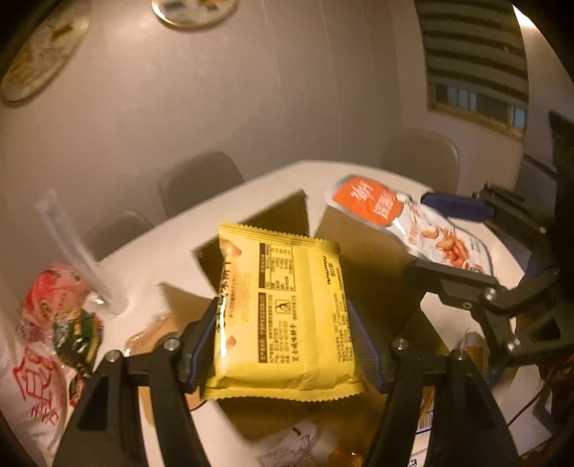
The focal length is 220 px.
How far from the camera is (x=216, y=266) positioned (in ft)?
0.66

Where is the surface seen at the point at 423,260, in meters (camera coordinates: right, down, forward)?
(0.070, 0.009, 0.095)

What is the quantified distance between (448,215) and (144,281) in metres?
0.57

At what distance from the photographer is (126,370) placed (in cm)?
5.7

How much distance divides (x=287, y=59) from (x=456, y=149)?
97.1 centimetres

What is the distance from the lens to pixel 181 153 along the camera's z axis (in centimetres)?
89.7

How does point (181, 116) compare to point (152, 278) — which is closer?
point (152, 278)

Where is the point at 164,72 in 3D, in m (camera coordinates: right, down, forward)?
(-0.539, -0.755, 0.642)

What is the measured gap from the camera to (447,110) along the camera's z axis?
46.05 inches

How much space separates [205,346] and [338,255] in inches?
3.42

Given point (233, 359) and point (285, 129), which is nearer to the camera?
point (233, 359)

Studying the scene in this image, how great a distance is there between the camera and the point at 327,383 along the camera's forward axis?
3.28 inches

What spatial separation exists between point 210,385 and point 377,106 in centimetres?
185.6

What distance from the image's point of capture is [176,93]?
0.73 meters

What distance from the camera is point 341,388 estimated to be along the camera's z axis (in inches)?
3.37

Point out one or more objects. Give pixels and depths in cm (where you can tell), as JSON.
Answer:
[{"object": "open cardboard box", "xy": [362, 266]}, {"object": "yellow snack packet", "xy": [283, 316], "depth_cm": 9.5}, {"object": "white table", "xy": [230, 201], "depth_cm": 65.1}]

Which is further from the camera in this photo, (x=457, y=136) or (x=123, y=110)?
(x=457, y=136)

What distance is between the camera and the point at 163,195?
2.759 feet
